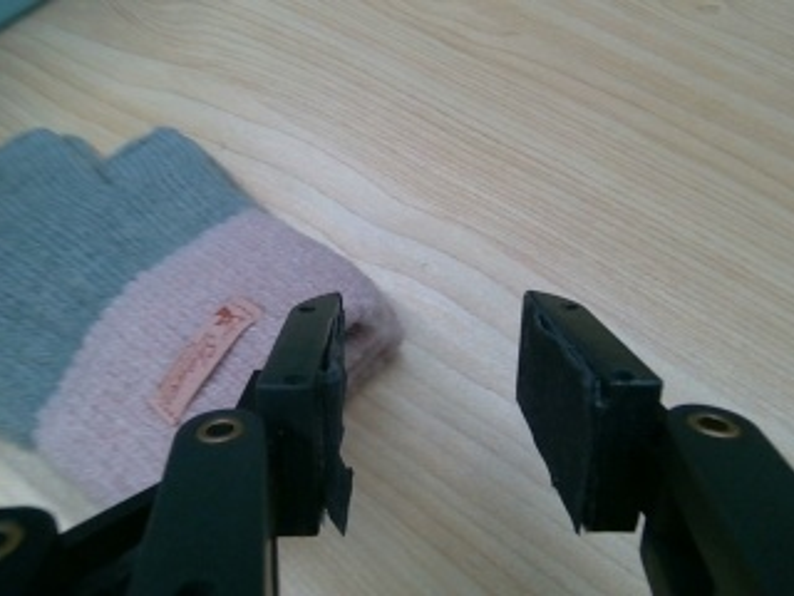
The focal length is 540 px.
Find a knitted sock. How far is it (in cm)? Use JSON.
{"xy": [48, 279], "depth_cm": 15.1}
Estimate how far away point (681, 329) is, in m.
0.17
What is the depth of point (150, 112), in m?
0.21
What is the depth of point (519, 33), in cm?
22.9
